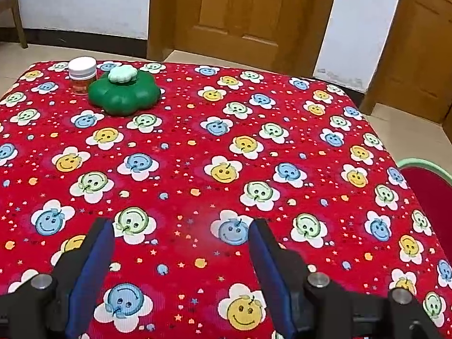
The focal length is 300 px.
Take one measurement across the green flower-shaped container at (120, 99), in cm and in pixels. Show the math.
Actual size ≈ 9.4 cm
Edge pixels: (88, 96), (160, 91)
Size in the image = √((160 − 88)² + (96 − 91)²) = 72 px
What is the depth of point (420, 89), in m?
1.516
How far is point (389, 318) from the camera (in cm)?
5.5
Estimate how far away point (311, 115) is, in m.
0.398
